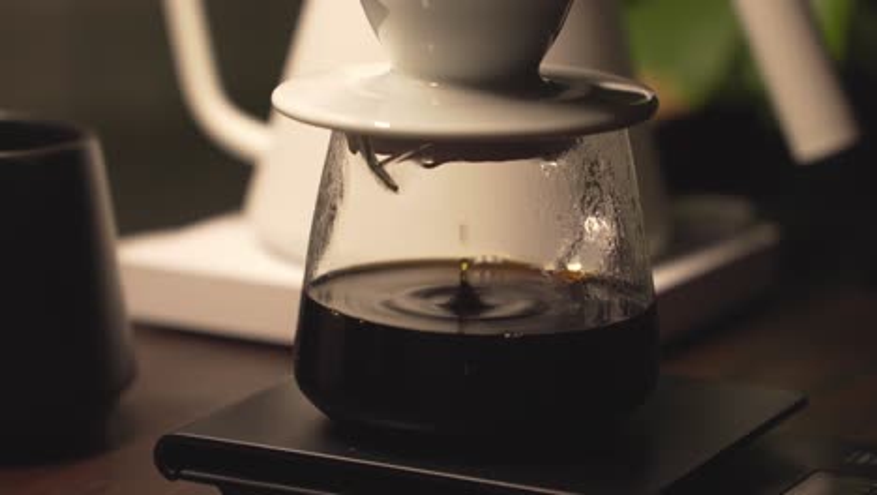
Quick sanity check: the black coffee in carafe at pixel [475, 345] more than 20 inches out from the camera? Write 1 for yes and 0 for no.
1

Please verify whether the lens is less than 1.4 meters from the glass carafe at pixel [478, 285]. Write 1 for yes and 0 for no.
1

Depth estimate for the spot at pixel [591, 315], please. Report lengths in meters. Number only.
0.841

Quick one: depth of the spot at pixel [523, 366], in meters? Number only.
0.809

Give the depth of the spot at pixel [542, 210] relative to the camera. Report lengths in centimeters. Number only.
85.9

